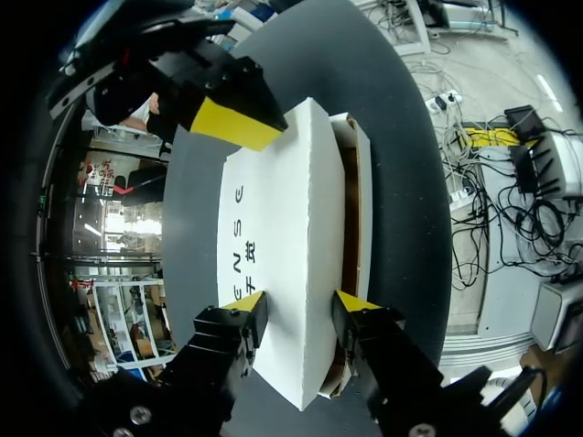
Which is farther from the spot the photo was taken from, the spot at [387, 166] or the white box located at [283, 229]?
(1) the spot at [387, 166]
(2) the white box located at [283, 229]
1
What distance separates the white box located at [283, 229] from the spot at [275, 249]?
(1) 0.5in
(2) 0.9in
1
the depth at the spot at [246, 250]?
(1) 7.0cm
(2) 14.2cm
2
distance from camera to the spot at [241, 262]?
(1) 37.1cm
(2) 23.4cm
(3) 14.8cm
3
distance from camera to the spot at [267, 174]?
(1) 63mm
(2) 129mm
2
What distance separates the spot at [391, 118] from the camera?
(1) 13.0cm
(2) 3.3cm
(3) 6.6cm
1
